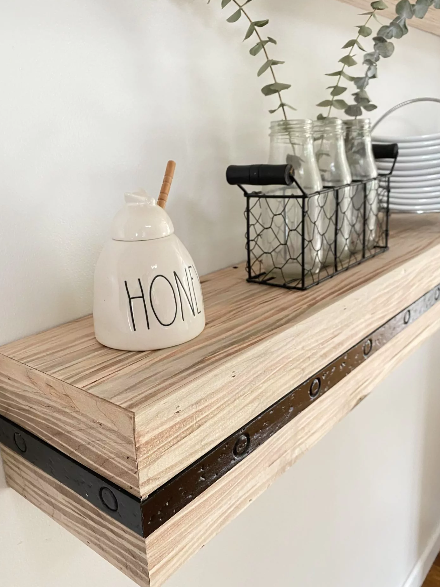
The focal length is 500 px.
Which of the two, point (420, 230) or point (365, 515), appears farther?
point (365, 515)

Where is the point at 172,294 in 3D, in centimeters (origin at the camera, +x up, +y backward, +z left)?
(0, -47, 5)

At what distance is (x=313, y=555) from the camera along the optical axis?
1111mm

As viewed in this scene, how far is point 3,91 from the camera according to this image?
19.0 inches

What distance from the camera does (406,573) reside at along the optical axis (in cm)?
167

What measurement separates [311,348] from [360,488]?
34.4 inches

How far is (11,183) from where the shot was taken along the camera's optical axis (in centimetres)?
50

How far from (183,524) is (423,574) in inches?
68.2

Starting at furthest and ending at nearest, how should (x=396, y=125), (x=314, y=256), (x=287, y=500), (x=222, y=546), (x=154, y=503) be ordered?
(x=396, y=125) > (x=287, y=500) > (x=222, y=546) > (x=314, y=256) > (x=154, y=503)

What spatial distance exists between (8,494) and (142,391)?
274 mm

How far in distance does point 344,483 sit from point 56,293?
2.98ft

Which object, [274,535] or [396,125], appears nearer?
[274,535]

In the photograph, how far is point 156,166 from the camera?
2.12ft

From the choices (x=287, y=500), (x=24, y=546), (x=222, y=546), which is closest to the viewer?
(x=24, y=546)

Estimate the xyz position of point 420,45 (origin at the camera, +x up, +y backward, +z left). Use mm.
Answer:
(625, -1270, -506)

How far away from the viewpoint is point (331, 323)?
58cm

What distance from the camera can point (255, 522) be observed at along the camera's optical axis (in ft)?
2.94

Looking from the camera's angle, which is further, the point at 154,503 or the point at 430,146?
the point at 430,146

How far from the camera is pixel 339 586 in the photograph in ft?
4.08

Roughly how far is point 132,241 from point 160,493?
224mm

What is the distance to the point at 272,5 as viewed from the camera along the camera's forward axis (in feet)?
2.58

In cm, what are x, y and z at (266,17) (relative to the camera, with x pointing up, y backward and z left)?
(42, -77, -7)

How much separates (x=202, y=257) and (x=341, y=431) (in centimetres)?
61
